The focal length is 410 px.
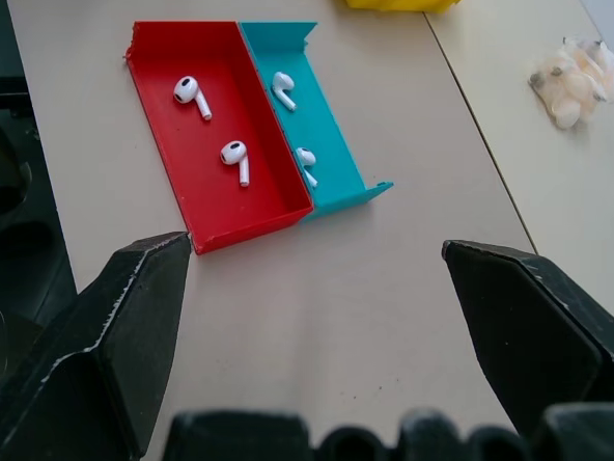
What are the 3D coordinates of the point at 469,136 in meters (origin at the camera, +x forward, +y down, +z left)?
(0.409, -0.093, -0.160)

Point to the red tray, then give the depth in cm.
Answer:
(190, 198), 25.7 cm

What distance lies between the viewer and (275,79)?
1.022 ft

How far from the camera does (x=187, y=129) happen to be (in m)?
0.271

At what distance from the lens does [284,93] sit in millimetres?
319

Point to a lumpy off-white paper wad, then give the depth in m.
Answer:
[575,78], 0.461 m

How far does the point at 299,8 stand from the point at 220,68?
11.5 cm

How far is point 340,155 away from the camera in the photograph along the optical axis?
322 millimetres

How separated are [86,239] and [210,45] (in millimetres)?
161

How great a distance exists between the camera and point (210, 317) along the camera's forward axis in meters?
0.239

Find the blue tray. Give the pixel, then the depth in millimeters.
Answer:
(330, 144), 321 millimeters

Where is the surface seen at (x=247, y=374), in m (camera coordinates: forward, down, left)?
(0.238, 0.083, 0.035)

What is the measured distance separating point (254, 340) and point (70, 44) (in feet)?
0.725

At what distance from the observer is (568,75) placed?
18.18 inches

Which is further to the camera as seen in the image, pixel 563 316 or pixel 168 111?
pixel 168 111

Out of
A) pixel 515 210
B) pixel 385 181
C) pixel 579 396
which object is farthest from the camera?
pixel 515 210

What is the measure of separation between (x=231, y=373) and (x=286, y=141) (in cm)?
14.7

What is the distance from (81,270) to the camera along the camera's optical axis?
0.714 feet

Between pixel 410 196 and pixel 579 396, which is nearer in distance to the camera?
pixel 579 396

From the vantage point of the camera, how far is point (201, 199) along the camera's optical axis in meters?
0.260
